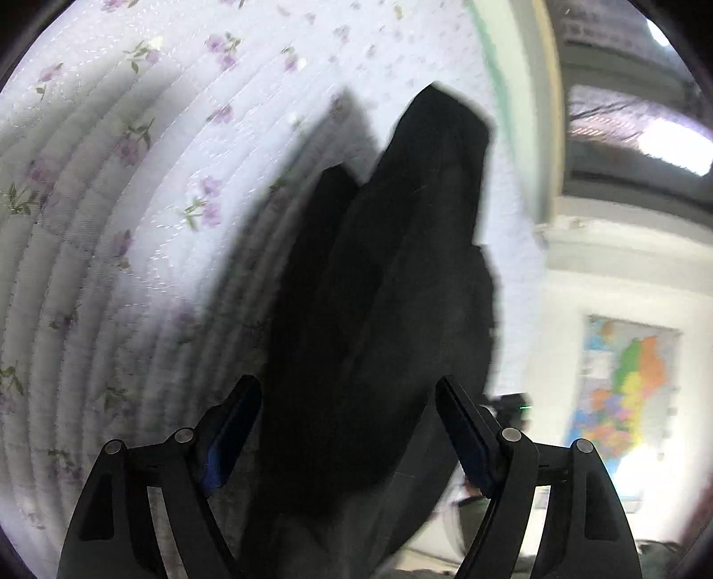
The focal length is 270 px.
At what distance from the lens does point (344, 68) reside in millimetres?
156

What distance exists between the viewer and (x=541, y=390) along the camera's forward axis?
95.2 centimetres

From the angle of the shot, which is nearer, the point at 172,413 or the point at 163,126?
the point at 163,126

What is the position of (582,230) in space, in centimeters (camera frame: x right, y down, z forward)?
(95.5, -29.2, 82.0)

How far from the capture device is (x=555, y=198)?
74.3cm

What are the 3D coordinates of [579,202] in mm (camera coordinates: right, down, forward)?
(940, -404, 792)

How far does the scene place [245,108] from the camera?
112mm

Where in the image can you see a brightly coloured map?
(628, 383)

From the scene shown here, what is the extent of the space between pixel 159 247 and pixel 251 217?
0.173 ft

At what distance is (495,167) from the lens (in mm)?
490

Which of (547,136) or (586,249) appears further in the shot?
(586,249)

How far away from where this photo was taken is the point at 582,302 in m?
0.920

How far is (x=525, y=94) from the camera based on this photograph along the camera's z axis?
44.9cm

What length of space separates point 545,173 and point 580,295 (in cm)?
61.9

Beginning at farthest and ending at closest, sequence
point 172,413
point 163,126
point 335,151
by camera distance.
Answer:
point 335,151 > point 172,413 > point 163,126

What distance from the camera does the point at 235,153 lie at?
0.386 feet

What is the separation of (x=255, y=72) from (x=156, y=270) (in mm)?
119

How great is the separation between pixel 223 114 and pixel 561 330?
4.377ft
